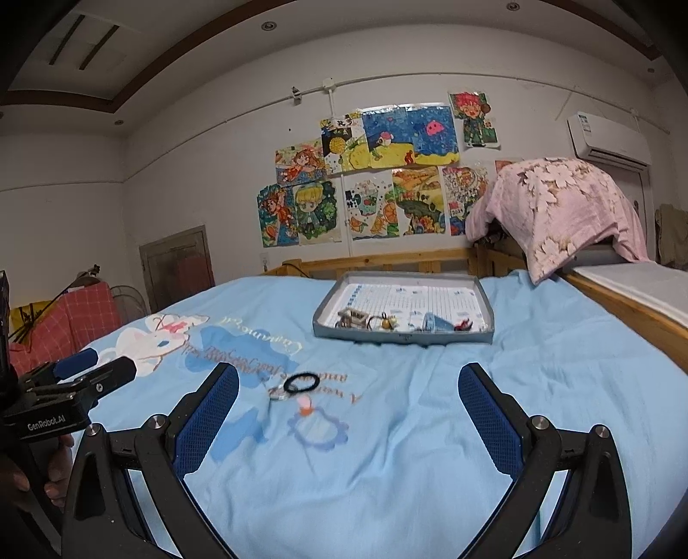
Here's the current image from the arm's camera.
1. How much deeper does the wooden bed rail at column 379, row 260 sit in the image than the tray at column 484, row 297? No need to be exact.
87 cm
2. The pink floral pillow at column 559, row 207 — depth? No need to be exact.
50 cm
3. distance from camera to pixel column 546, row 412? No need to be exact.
20 cm
